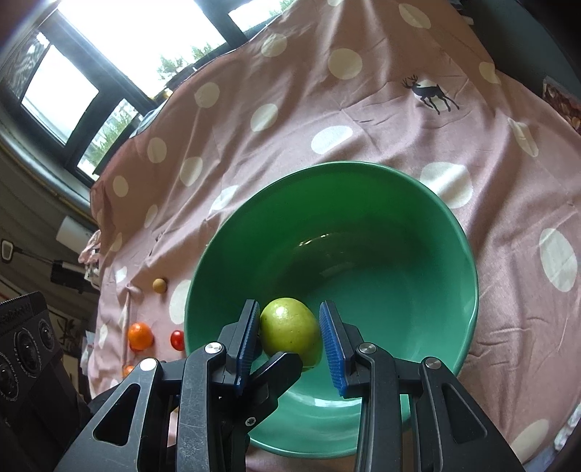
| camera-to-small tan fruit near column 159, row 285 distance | 33.1 cm. |
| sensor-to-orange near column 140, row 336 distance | 27.9 cm. |
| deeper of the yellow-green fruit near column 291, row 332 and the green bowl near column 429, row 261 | The green bowl. |
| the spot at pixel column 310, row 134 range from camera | 33.2 cm. |
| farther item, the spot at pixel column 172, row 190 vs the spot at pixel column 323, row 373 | The spot at pixel column 172, row 190. |
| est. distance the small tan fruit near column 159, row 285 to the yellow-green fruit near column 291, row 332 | 31.8 cm. |
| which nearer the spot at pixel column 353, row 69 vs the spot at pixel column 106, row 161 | The spot at pixel column 353, row 69. |
